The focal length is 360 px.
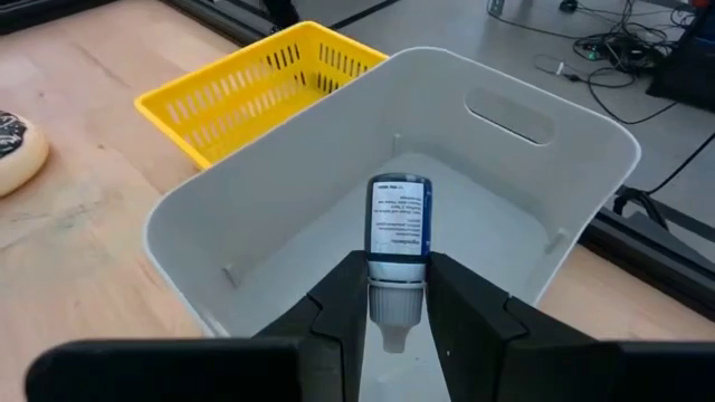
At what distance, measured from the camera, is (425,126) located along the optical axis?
0.248 metres

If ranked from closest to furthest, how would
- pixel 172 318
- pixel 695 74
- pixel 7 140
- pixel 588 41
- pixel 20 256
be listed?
pixel 172 318, pixel 20 256, pixel 7 140, pixel 695 74, pixel 588 41

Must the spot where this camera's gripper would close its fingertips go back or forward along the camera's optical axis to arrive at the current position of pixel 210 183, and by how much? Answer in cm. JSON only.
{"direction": "forward", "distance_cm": 4.3}

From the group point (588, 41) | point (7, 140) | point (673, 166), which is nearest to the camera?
point (7, 140)

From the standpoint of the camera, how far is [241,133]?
0.283m

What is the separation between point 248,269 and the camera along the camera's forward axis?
8.04 inches

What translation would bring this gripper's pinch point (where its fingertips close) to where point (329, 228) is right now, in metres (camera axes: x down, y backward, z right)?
(-0.003, -0.119, -0.030)

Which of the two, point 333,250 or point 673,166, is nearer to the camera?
point 333,250

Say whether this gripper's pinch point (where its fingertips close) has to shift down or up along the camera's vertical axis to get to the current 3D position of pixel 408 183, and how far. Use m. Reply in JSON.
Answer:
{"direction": "up", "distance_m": 0.024}

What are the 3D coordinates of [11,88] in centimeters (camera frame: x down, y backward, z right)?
(-10.5, -32.7, -31.9)

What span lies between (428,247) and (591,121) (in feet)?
0.460

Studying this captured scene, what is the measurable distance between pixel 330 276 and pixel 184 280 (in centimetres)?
8.2

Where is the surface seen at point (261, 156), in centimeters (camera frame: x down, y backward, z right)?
(-2.2, -16.7, -4.5)

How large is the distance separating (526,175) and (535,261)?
5.2cm

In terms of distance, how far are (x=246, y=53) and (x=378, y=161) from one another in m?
0.125

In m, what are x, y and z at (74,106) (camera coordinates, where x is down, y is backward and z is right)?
(-0.085, -0.311, -0.250)

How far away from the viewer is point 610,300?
20.0 centimetres

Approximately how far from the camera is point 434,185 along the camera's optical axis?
0.248m

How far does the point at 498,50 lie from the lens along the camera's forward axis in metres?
1.974

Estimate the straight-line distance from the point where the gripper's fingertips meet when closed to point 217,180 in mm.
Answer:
89

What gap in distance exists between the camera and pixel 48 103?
314mm

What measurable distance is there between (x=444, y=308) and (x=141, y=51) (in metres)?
0.417

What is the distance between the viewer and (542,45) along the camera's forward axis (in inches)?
79.82

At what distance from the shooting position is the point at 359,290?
7.9cm

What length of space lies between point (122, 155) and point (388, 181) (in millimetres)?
263

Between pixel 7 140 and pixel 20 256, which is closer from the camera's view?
pixel 20 256

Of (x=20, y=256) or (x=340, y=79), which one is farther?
(x=340, y=79)
